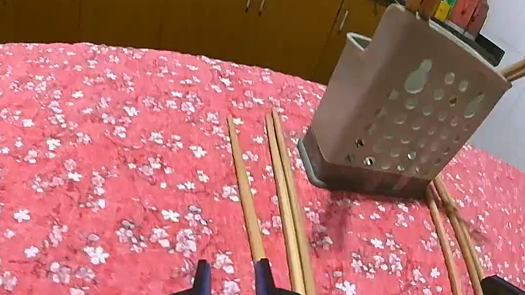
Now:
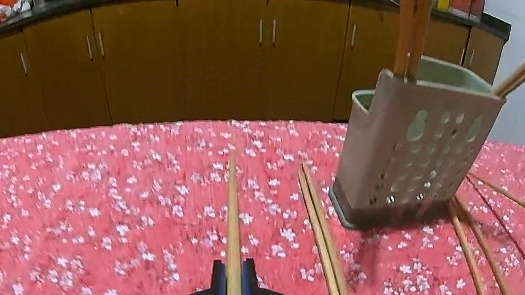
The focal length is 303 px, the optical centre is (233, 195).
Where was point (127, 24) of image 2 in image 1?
out of view
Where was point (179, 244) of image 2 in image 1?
[113, 167]
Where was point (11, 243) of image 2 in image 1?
out of view
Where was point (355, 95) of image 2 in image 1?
[351, 35]
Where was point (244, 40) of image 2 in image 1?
[231, 2]
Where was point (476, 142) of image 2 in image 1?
[472, 121]
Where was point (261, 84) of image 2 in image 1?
[238, 49]
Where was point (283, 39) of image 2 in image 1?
[271, 9]
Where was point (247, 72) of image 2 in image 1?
[226, 35]
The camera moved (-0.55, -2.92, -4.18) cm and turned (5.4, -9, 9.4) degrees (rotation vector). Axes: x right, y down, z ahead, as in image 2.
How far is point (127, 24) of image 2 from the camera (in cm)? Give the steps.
Same point in image 1: out of view, so can't triangulate
Depth ~ 107.2 cm
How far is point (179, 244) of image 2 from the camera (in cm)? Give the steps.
Same point in image 1: (113, 167)
Lens distortion: too large to triangulate
Depth ~ 24.0 cm
